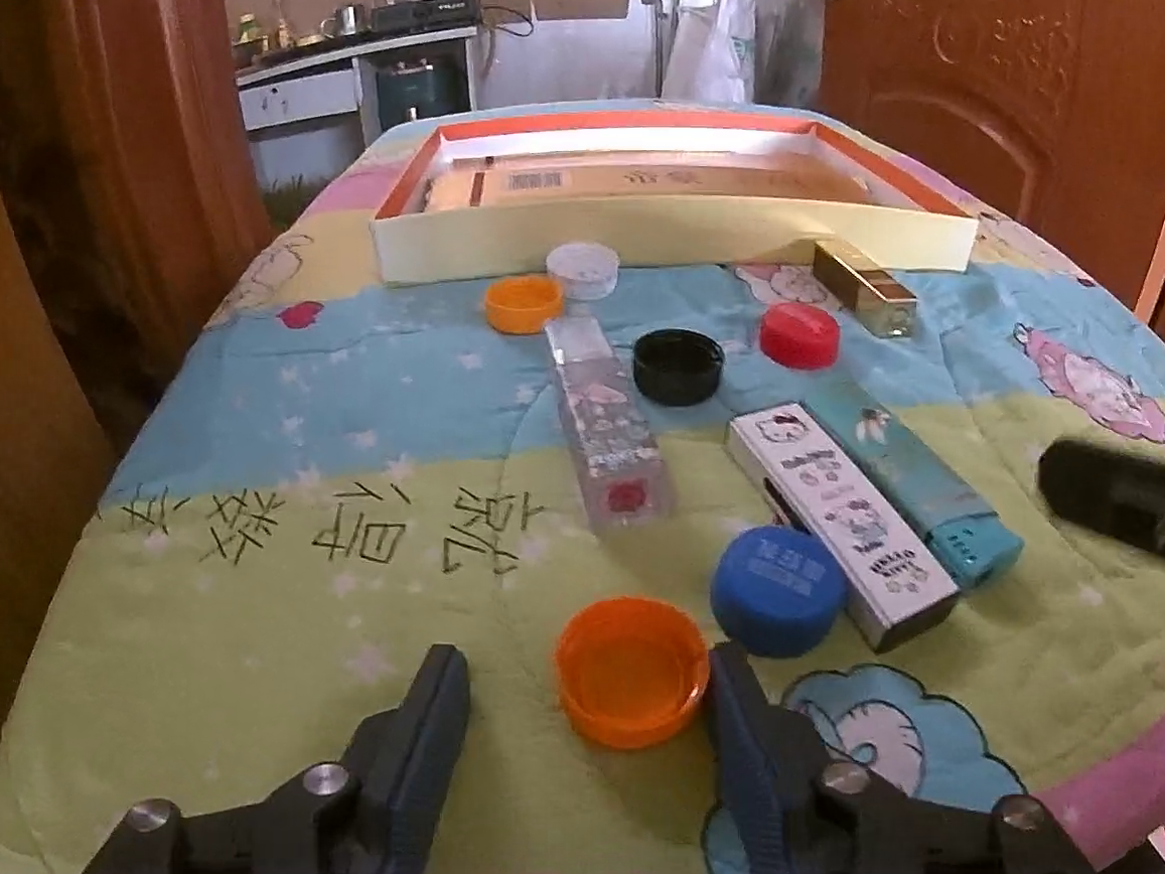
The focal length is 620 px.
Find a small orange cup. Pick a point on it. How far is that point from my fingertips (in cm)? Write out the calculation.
Where the fingertips would meet: at (587, 660), depth ≈ 13.1 cm
Small orange cup: at (630, 661), depth ≈ 12.1 cm
Ahead = object depth - fingertip depth = 12.1 - 13.1 = -1.0 cm
Right of the fingertips ≈ 0.9 cm
Down from the fingertips ≈ -0.2 cm
Straight-line distance = √(ahead² + right² + down²) = √((-1.0)² + 0.9² + (-0.2)²) = 1.4 cm
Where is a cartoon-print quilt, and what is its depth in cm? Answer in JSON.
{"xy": [344, 488], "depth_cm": 16.7}
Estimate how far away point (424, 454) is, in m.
0.18
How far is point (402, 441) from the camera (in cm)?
18.1
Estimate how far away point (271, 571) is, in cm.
14.5
